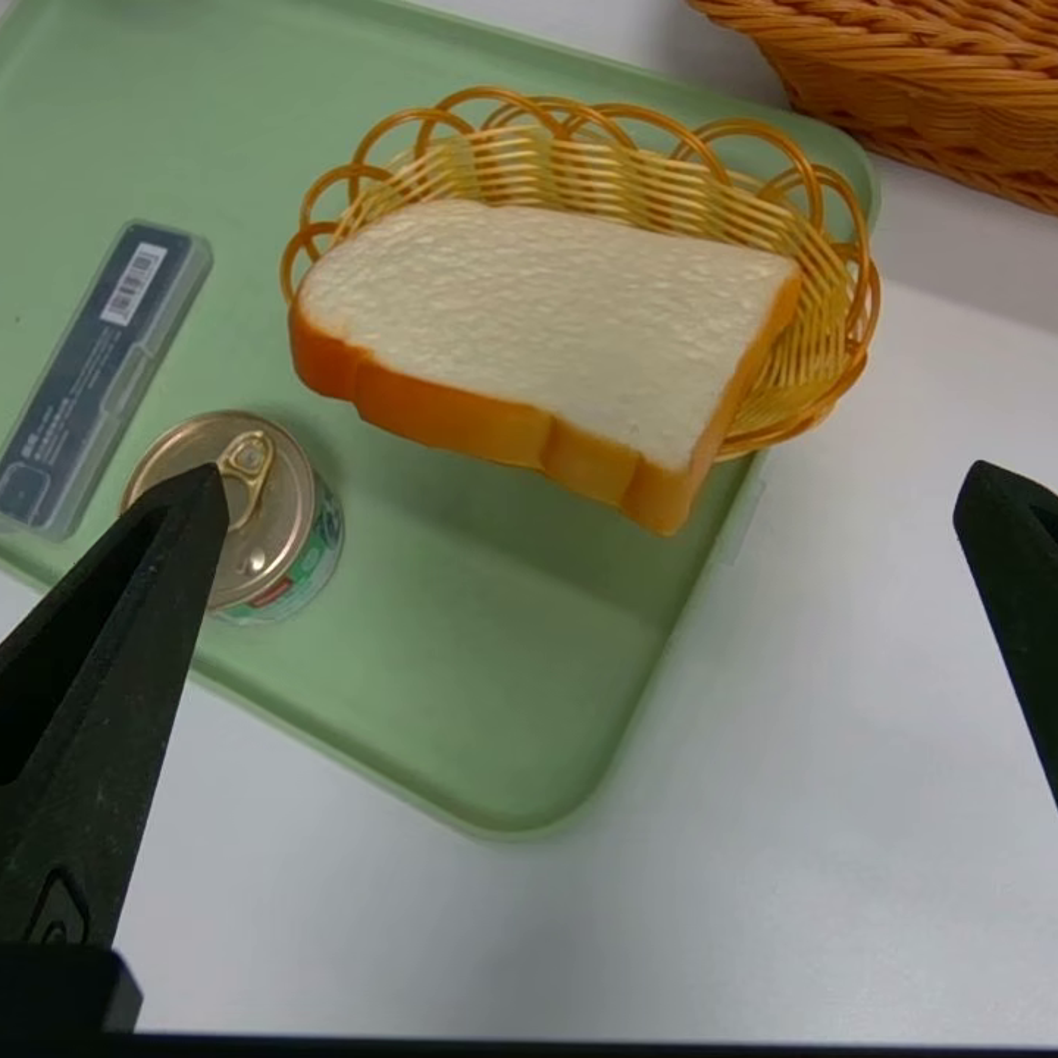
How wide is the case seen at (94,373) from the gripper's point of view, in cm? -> The case seen at (94,373): about 3.7 cm.
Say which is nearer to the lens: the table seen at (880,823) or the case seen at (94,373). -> I'd say the table.
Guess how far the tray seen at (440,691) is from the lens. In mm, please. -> That's 307 mm.
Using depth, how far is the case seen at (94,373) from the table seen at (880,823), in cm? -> About 30.5 cm, straight-line.
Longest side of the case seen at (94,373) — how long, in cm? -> Estimated 12.8 cm.
